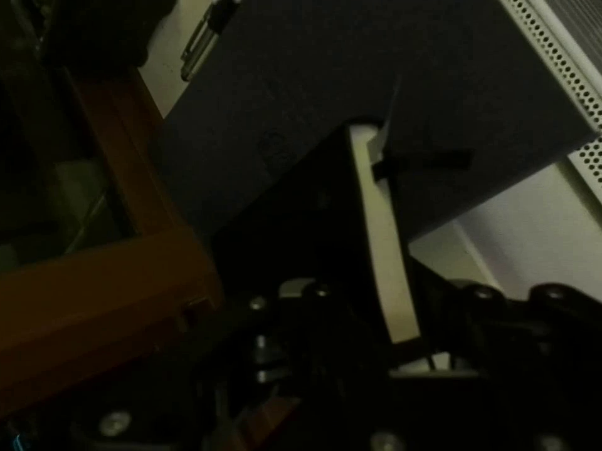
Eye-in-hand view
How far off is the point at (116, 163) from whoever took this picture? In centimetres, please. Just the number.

29.0

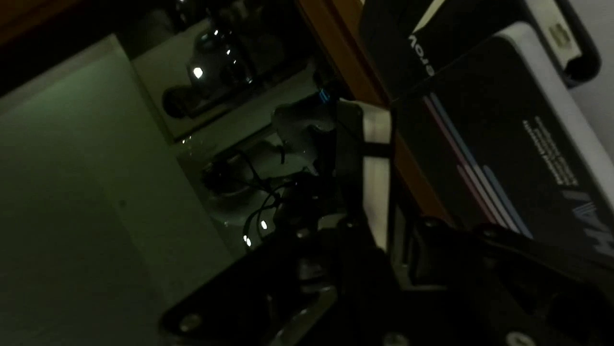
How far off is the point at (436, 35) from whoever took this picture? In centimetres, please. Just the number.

23.1

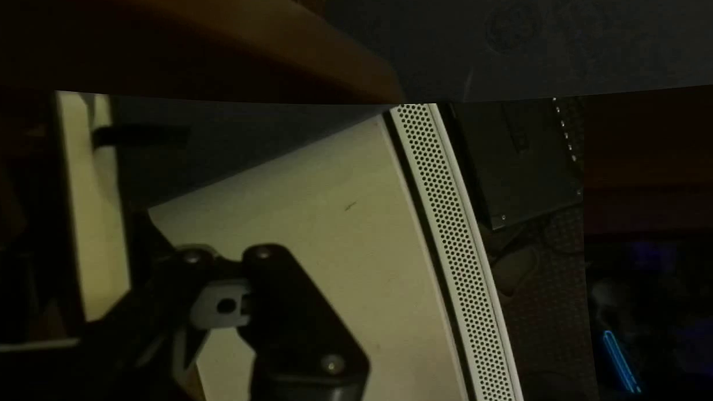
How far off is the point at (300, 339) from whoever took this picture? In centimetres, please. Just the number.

9.7

